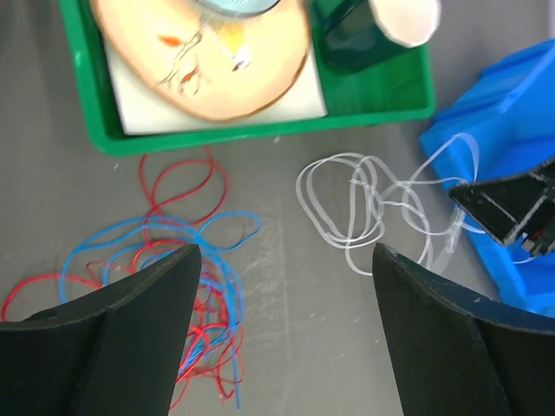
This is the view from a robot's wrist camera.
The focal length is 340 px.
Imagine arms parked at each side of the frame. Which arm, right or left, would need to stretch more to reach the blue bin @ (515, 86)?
left

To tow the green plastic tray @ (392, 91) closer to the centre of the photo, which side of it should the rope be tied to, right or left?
left

